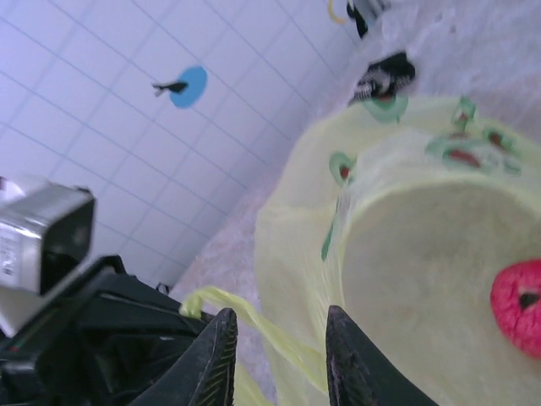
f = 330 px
How far do you reckon pixel x=399, y=279 is from pixel x=20, y=168? I need it in mm. Roughly is fine.

around 586 mm

How far back from the lens is pixel x=353, y=352? I need it in mm. Roughly is fine.

around 66 mm

Is pixel x=38, y=362 located more distant from the camera compared to pixel x=20, y=168?

no

